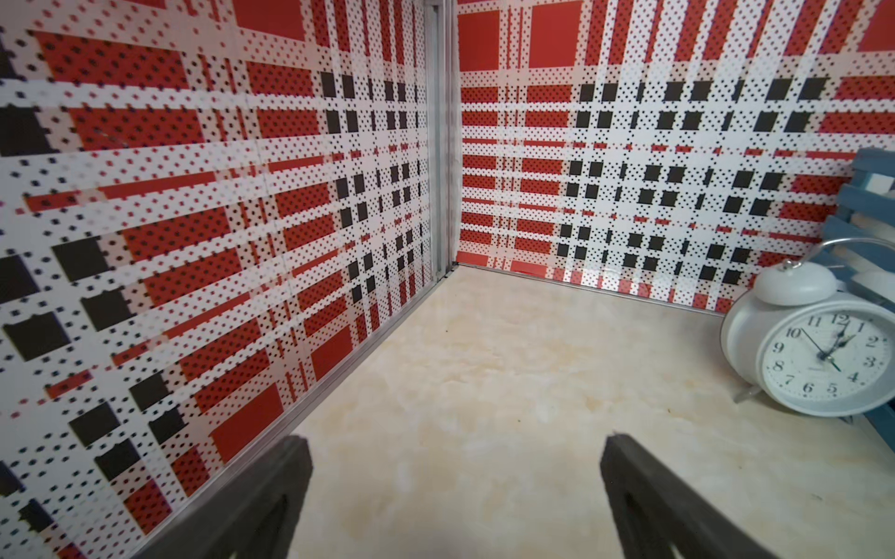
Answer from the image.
- Would the hand remain short of the white alarm clock near (806, 338) following a 7 centimeters forward move along its axis? Reply YES or NO.
- YES.
- Compute the lateral displacement of the white alarm clock near (806, 338) from the center of the fingertips. Reply in plain English.
- Close to 30.8 centimeters right.
